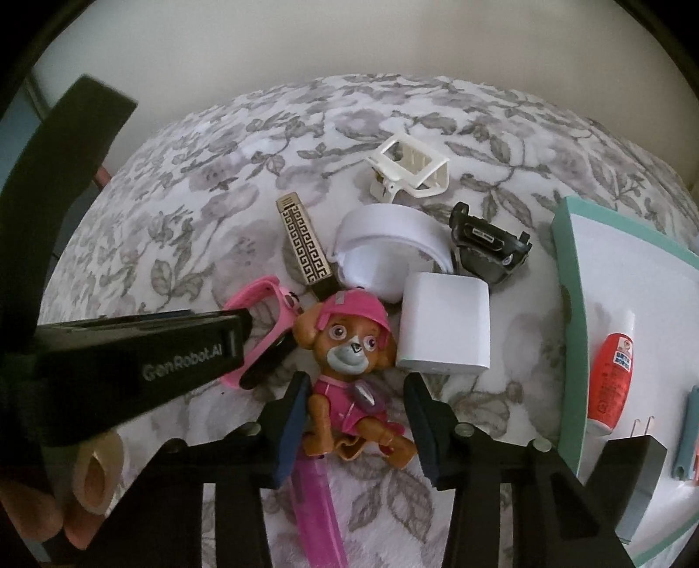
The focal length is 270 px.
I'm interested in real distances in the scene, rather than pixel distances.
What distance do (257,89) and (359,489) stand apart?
636mm

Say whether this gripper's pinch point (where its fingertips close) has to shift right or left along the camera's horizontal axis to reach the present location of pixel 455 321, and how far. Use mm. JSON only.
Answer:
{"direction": "right", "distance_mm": 41}

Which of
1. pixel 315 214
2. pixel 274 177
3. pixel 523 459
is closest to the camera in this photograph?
pixel 523 459

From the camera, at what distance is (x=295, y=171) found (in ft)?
0.695

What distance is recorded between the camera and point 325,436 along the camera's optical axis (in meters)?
0.103

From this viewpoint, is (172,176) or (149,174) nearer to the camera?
(172,176)

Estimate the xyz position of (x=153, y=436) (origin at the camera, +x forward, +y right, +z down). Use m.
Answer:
(0.134, -0.142, 0.091)

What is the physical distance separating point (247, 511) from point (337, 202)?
0.612 ft

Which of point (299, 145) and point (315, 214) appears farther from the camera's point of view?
point (299, 145)

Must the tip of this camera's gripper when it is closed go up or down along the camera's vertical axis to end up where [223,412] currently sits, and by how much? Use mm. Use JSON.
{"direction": "down", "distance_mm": 24}

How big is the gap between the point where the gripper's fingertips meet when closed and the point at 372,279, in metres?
0.051

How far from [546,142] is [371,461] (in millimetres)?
311

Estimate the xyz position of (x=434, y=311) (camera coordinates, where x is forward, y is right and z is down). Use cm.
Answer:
(11.1, 3.4, 0.1)

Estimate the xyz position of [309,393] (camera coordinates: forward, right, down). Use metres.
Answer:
(0.113, -0.020, 0.037)

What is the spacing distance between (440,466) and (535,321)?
0.104 metres

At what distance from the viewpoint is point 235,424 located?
0.431ft

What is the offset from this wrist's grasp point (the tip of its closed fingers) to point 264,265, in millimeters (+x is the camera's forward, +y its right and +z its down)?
(43, -62, -65)

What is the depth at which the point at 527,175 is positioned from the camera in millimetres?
165

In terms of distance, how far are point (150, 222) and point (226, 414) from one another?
0.843 feet

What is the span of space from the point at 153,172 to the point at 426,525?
556 mm

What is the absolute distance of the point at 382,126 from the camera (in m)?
0.213

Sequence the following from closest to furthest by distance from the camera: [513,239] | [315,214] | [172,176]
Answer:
[513,239] → [315,214] → [172,176]

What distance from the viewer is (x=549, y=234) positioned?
0.468 feet

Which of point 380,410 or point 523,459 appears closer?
point 523,459

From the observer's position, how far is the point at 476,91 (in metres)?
0.240

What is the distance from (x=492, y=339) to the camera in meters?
0.126

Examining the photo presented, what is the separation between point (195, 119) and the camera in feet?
1.315
